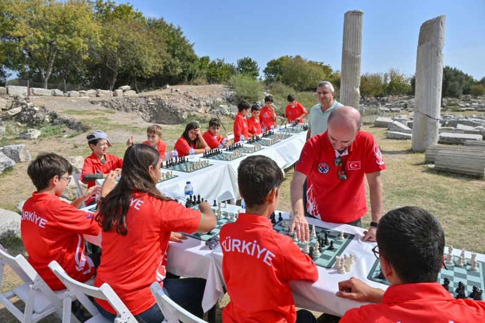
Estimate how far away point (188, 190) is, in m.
4.141
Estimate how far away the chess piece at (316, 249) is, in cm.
250.4
